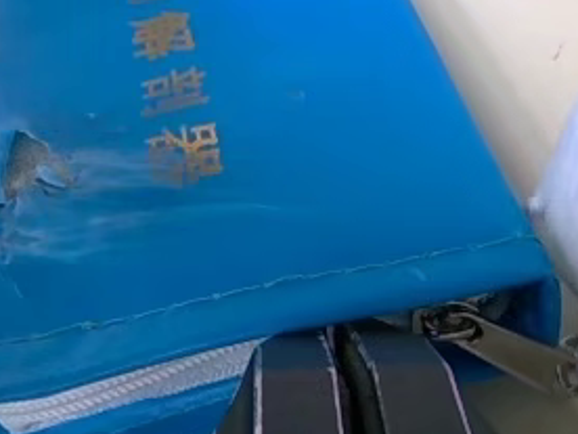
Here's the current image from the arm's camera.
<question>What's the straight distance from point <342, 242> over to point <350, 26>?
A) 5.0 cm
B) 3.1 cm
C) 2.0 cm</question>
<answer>A</answer>
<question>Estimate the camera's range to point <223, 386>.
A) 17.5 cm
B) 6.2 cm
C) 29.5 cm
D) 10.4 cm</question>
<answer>D</answer>
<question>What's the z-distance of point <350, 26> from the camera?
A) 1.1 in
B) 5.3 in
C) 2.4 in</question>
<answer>B</answer>
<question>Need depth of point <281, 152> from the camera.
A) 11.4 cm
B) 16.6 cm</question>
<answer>A</answer>
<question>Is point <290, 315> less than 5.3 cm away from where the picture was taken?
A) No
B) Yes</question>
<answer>A</answer>
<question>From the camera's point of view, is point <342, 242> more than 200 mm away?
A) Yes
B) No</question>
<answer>B</answer>
